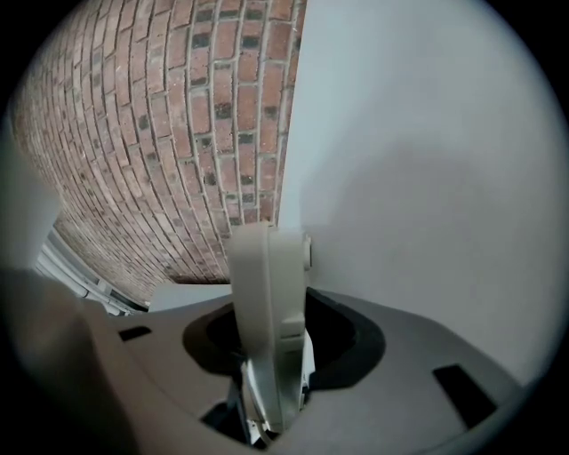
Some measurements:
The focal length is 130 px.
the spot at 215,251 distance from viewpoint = 23.2 in
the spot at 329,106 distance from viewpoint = 5.2 in
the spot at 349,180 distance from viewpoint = 4.8 in
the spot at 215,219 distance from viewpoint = 18.3 in
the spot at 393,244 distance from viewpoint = 3.1 in
